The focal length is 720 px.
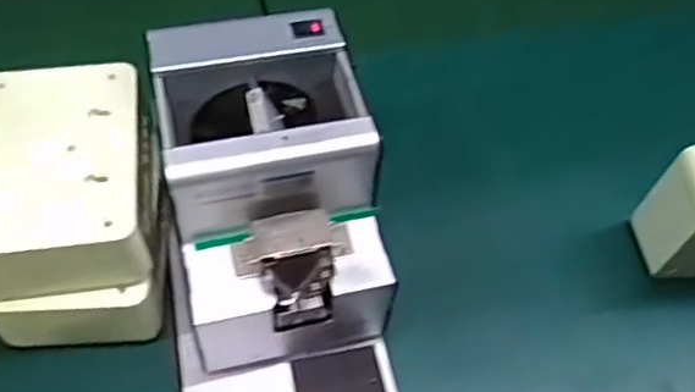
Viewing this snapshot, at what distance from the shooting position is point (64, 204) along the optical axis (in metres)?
0.42

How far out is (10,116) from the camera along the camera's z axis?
44.8 centimetres

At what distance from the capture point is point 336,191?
0.46 metres

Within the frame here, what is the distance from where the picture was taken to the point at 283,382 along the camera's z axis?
0.48 meters

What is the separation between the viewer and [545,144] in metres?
0.59

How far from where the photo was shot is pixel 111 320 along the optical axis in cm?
48.2

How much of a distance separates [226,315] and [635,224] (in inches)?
12.60

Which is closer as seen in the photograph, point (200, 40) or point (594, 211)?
point (200, 40)

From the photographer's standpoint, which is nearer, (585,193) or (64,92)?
(64,92)

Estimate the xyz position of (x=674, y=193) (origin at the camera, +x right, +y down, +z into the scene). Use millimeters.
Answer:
(228, -2, 502)

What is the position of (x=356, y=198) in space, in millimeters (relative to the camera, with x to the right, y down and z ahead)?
(5, 2, 464)

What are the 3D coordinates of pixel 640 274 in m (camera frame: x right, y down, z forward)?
(0.225, 0.060, 0.555)

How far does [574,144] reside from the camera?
568 mm

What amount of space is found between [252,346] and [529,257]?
254 mm

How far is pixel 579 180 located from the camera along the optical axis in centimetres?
56.9

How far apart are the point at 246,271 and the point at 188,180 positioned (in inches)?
2.82

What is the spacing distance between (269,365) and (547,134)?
28.6cm

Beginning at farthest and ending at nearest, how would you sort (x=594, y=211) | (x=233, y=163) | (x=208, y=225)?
(x=594, y=211) > (x=208, y=225) > (x=233, y=163)

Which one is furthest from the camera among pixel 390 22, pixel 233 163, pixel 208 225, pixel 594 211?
pixel 390 22

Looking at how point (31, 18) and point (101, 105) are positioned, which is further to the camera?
point (31, 18)

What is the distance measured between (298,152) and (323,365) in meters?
0.17

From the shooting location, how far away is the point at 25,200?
16.56 inches

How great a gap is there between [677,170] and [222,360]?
33.6 centimetres
